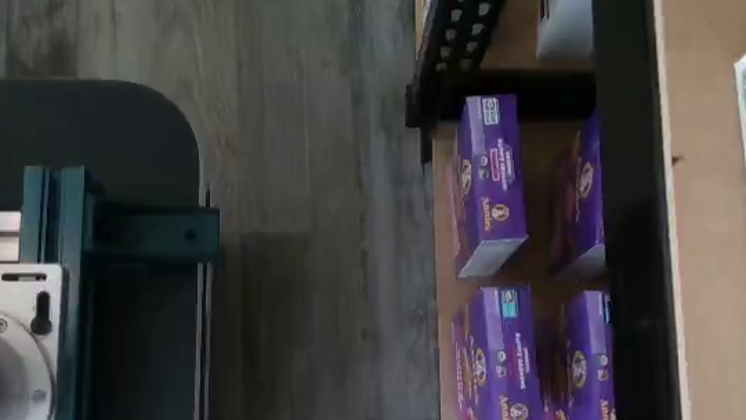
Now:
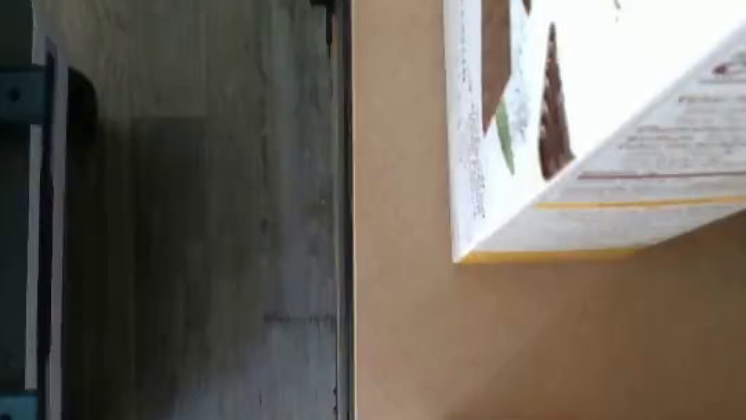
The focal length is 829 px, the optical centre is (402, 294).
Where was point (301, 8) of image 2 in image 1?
[398, 131]
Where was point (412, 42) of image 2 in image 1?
[726, 257]
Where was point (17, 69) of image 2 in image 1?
[190, 211]
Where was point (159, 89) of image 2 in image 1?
[266, 207]
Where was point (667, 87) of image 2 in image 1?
out of view
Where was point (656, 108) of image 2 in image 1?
out of view
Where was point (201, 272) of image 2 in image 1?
[305, 381]
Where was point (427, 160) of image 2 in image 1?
out of view
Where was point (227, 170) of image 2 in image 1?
[329, 282]
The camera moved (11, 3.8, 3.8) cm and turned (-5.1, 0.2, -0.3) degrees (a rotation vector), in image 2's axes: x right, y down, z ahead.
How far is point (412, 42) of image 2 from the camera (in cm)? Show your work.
Match in image 1: (726, 257)
Lens distortion: small
Without the rotation = (726, 257) rotated by (5.1, -0.2, 0.3) degrees = (726, 184)
Parallax in x = 726 - 412 = 314 px
Pixels from centre = 726 - 402 = 324 px
Depth = (focal length × move right - pixels from centre × move ahead) / parallax = (829 × 11 - 324 × 3.8) / 314 = (9119 - 1231.2) / 314 = 7887.8 / 314 = 25.1 cm
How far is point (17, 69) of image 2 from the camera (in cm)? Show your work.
Match in image 1: (190, 211)
Lens distortion: small
Without the rotation = (190, 211) rotated by (5.1, -0.2, 0.3) degrees = (185, 134)
Parallax in x = 185 - 17 = 168 px
Pixels from centre = 185 - 402 = -217 px
Depth = (focal length × move right - pixels from centre × move ahead) / parallax = (829 × 11 - (-217) × 3.8) / 168 = (9119 - (-824.6)) / 168 = 9943.6 / 168 = 59.2 cm
